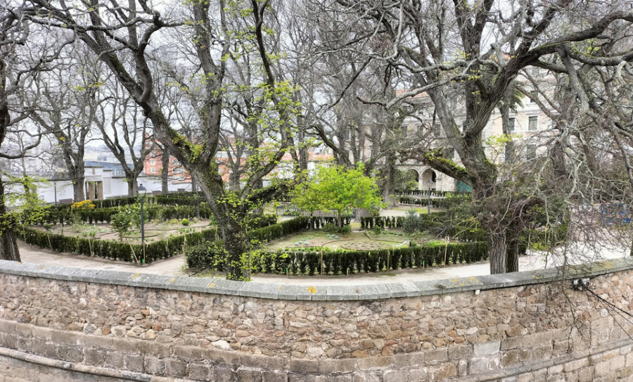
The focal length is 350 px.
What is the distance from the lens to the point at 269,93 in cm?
730

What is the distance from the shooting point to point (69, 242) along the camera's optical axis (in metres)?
14.0

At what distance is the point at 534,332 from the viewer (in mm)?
5777

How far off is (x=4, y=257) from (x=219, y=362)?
8.16 meters

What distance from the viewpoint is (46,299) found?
607 cm

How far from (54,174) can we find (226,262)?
30521mm

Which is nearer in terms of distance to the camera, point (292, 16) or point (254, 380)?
point (254, 380)

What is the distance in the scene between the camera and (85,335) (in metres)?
5.80

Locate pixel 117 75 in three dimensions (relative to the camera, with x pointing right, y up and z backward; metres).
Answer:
(-3.81, 2.21, -6.80)

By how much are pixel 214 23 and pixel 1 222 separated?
24.6ft

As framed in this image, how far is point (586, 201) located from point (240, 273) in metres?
6.40

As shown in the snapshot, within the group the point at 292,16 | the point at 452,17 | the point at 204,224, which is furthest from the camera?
the point at 204,224

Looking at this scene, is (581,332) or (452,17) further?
(452,17)

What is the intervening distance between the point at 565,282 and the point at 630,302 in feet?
6.32

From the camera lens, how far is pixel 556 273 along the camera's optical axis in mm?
5891

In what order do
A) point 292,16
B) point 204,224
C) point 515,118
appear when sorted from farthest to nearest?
point 515,118
point 204,224
point 292,16

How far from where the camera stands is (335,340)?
505 centimetres

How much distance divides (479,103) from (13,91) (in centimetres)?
1112

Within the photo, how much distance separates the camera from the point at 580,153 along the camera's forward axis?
4496 mm

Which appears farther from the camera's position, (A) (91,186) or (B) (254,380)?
(A) (91,186)

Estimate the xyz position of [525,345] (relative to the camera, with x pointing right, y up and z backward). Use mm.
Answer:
(3368, -2479, -5707)

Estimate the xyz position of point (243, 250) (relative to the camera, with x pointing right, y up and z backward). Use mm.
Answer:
(-1606, -1307, -7750)

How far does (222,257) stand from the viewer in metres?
8.45
